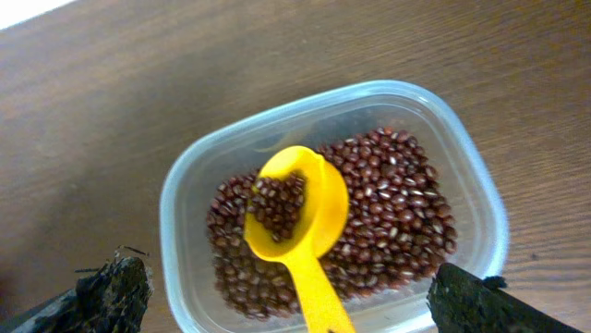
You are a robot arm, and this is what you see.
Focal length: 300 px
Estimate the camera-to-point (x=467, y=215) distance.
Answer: 14.4 centimetres.
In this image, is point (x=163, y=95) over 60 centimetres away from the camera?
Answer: Nope.
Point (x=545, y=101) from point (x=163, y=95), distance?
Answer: 31.2 centimetres.
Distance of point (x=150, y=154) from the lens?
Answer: 26.5 centimetres.
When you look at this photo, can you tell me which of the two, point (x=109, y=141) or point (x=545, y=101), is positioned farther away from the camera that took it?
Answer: Point (x=109, y=141).
